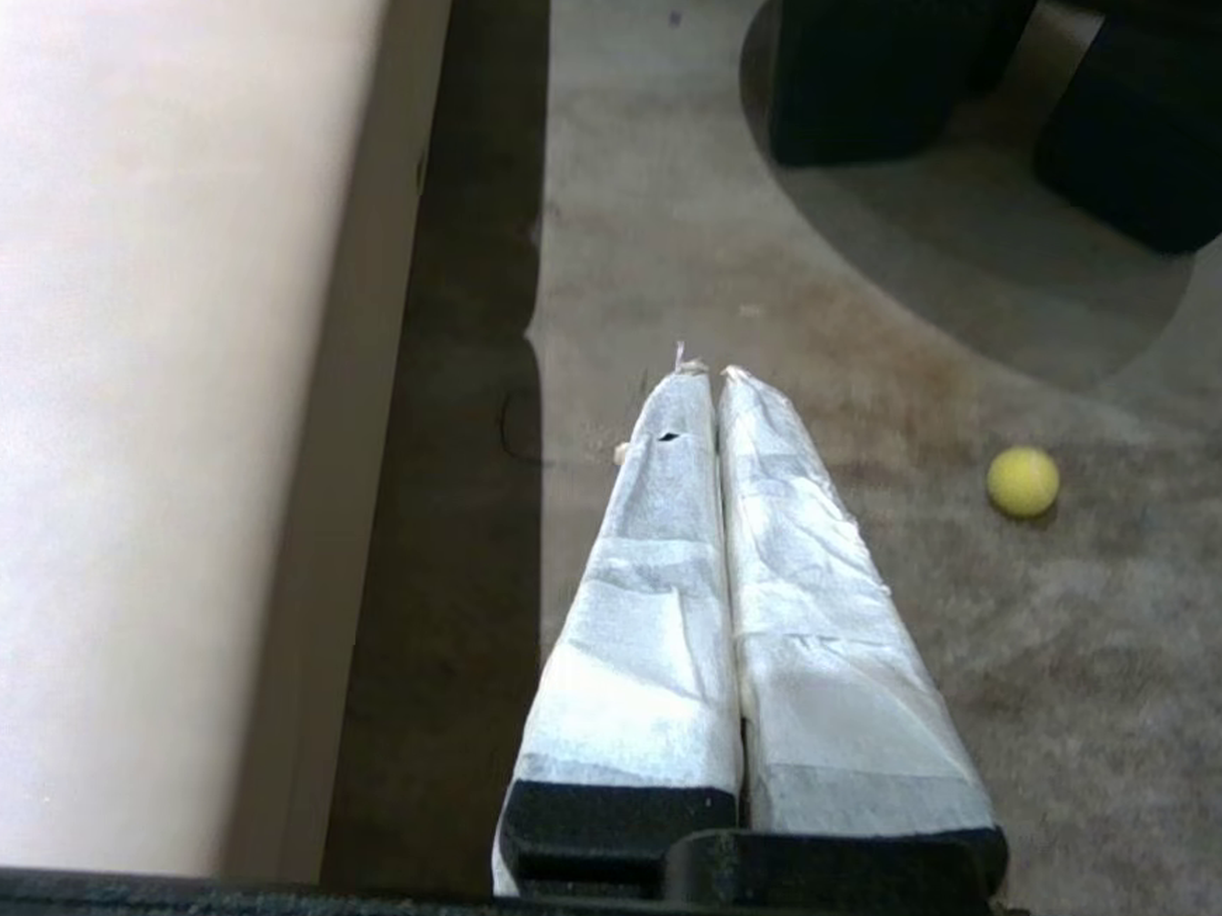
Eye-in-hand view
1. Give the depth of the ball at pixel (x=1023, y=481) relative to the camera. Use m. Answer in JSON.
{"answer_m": 0.868}
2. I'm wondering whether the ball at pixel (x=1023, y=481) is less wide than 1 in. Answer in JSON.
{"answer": false}
